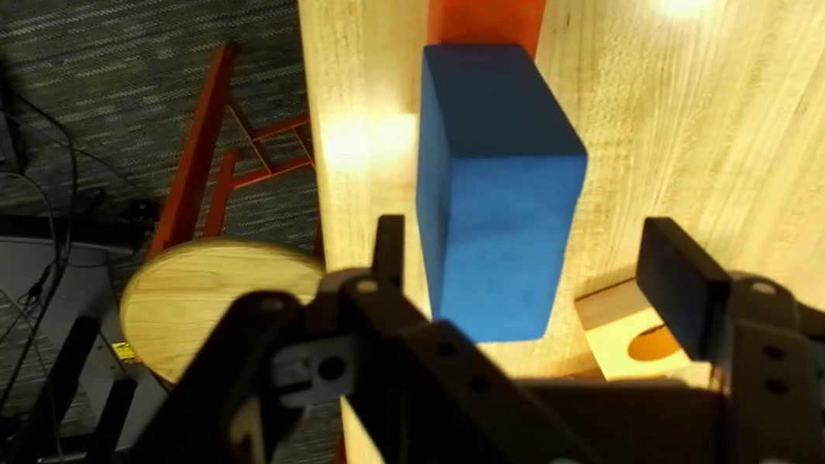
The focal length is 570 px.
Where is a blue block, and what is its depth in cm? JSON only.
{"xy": [503, 157], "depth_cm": 14.3}
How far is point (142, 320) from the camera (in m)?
0.781
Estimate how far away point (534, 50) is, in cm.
21.3
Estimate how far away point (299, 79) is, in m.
1.331
